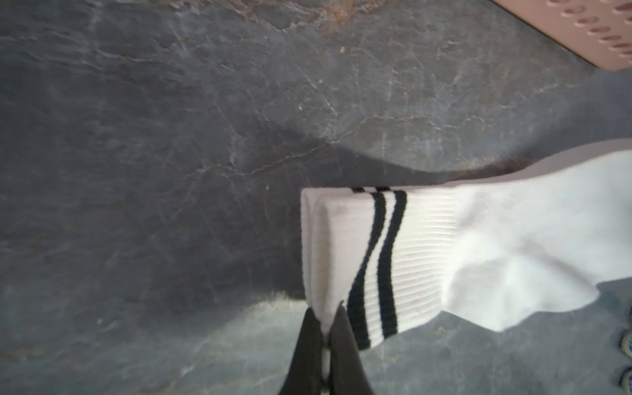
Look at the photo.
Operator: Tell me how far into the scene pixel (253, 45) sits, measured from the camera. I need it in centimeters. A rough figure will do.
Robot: The distance from the camera to pixel (253, 45) is 10 centimeters.
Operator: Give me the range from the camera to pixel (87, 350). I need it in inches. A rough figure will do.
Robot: The distance from the camera to pixel (87, 350) is 4 inches.
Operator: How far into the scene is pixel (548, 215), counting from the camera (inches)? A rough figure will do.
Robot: From the viewpoint of this photo, pixel (548, 215) is 6 inches away.
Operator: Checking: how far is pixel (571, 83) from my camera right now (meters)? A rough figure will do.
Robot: Relative to the camera, pixel (571, 83) sits at a depth of 0.17 meters.
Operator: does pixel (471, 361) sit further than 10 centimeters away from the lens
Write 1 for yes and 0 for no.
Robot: 1
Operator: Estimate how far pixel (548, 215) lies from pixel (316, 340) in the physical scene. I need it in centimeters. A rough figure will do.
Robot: The real-world distance between pixel (316, 340) and pixel (548, 215) is approximately 19 centimeters.
